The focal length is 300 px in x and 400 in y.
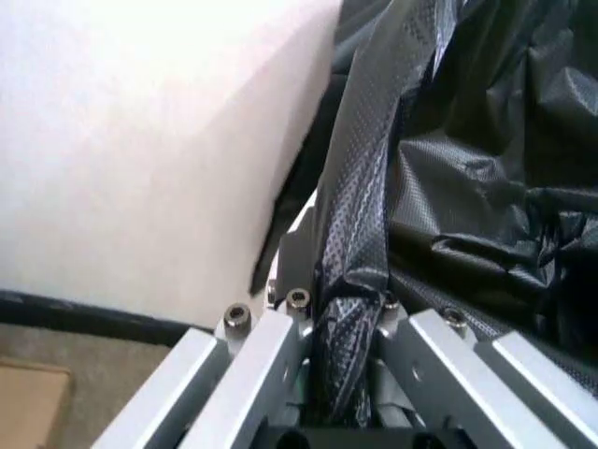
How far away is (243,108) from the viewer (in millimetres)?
340

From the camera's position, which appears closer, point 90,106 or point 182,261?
point 90,106

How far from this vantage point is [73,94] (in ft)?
0.99

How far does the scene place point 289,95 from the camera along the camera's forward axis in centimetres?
34.0

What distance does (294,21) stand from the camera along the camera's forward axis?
299 millimetres

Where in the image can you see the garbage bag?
(360, 215)

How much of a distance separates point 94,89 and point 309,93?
22.2 centimetres

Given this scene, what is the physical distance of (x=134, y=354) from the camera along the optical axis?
48.2cm

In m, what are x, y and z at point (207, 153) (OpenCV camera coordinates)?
(-0.106, -0.064, 0.360)

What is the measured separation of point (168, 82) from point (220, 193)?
0.378 feet

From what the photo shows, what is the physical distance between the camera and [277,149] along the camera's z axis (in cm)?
37.1

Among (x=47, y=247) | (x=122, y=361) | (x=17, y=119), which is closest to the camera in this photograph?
(x=17, y=119)

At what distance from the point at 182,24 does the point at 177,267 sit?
0.25m

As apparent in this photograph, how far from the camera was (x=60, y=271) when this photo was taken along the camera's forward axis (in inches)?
16.01

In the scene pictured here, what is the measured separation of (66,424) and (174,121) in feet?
1.11

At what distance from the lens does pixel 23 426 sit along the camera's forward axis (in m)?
0.33

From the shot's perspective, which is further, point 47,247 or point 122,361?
point 122,361

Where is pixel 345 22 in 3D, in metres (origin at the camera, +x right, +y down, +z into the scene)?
(0.042, -0.132, 0.262)
